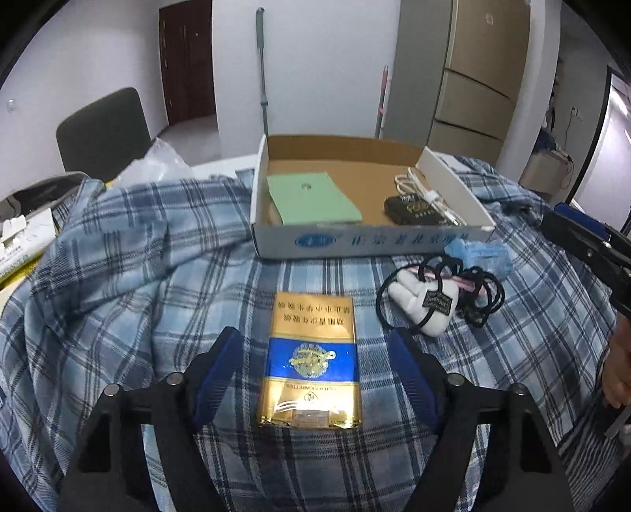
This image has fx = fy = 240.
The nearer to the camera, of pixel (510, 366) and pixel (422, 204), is pixel (510, 366).
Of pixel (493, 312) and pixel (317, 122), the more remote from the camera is pixel (317, 122).
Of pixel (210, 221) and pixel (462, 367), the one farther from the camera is pixel (210, 221).
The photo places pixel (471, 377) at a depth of 5 inches.
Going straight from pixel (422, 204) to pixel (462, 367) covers 7 inches.
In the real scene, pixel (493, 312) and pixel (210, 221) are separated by 10 inches, point to point.
